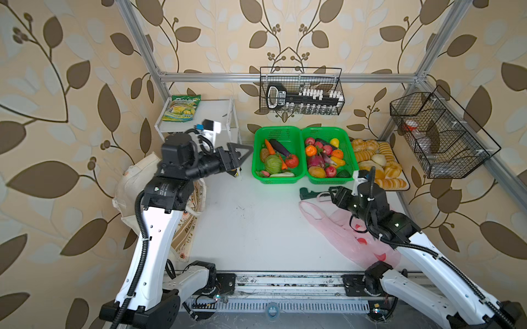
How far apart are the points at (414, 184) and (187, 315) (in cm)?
111.1
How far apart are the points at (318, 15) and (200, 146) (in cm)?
67.4
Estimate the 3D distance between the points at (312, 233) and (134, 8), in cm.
113.1
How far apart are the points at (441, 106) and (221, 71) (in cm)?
91.3
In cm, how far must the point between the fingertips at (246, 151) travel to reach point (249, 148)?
4.5
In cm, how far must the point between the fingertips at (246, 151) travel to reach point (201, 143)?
13.0
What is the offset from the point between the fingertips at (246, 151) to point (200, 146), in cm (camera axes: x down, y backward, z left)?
-0.7, 7.3, 10.9
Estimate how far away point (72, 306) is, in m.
0.559
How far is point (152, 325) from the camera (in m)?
0.362
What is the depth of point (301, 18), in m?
0.768
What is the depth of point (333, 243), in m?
0.846
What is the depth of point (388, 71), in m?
0.923
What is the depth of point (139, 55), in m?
0.844
